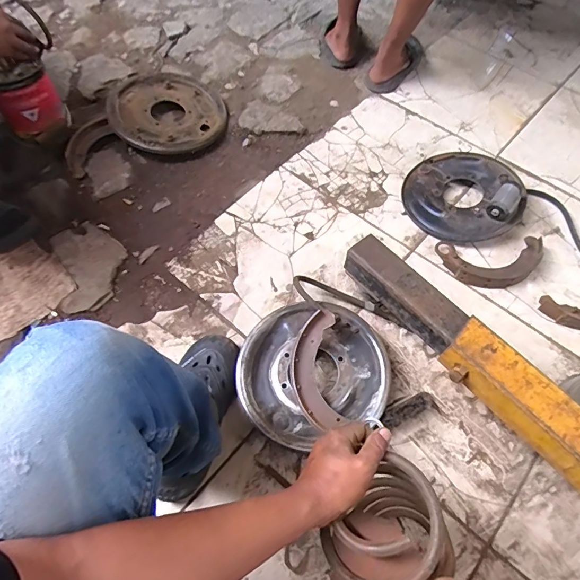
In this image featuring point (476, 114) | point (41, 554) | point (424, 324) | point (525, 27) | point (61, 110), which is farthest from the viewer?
point (525, 27)

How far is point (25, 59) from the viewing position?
866 mm

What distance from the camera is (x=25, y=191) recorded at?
3.137ft

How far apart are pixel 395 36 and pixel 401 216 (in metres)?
0.485

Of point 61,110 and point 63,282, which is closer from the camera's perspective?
point 63,282

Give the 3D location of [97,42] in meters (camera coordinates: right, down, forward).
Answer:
(-0.547, -0.705, 1.176)

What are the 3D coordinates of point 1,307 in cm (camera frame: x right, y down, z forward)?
(-56.3, 3.4, 80.7)

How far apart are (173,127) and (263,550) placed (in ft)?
3.224

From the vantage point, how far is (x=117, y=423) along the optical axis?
319 mm

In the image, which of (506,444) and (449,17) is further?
(449,17)

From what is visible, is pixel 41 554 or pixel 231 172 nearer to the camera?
pixel 41 554

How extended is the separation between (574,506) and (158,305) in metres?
0.836

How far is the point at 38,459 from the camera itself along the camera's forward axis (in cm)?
28.4

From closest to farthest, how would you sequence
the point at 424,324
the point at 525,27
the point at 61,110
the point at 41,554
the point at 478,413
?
the point at 41,554
the point at 424,324
the point at 478,413
the point at 61,110
the point at 525,27

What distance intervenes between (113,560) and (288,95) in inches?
45.13

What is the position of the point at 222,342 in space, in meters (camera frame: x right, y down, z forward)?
(-0.124, 0.097, 0.758)

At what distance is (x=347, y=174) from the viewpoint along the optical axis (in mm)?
1056

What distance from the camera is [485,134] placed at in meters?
1.118

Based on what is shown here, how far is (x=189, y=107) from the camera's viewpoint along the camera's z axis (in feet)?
3.561

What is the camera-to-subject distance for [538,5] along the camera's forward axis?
4.620ft

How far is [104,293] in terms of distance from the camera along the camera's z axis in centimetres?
84.8

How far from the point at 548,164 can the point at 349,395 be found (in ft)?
2.697

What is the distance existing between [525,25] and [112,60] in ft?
4.292
